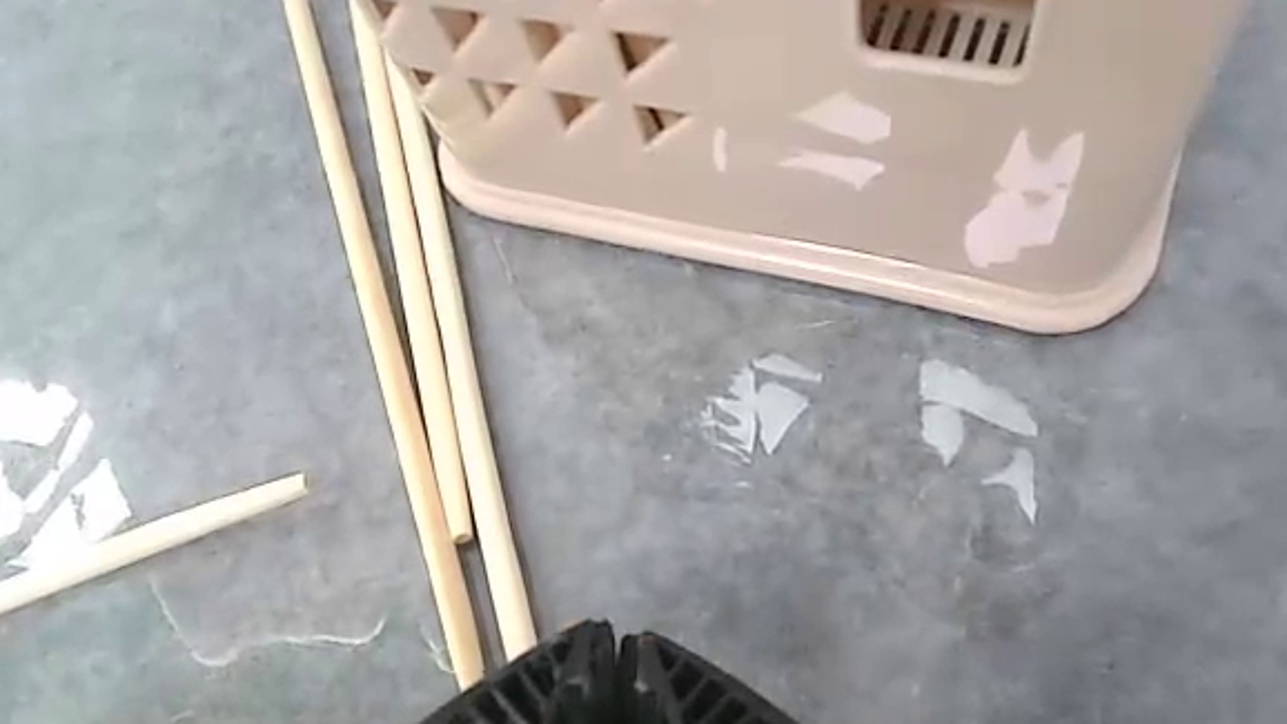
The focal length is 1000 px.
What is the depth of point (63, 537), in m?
0.202
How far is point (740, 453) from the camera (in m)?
0.186
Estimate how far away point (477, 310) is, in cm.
20.7
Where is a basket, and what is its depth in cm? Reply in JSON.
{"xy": [856, 114], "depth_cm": 15.3}
